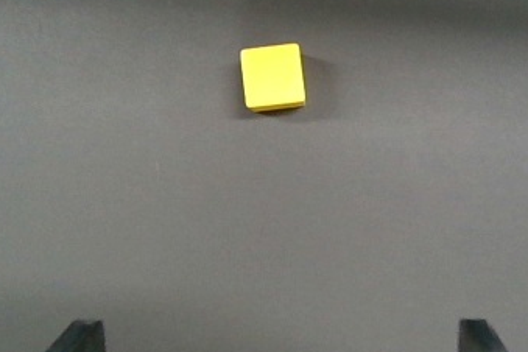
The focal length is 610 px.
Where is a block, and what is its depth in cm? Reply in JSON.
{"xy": [274, 77], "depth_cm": 50.8}
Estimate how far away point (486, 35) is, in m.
0.560
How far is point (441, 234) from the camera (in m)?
0.551
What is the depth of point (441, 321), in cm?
54.7
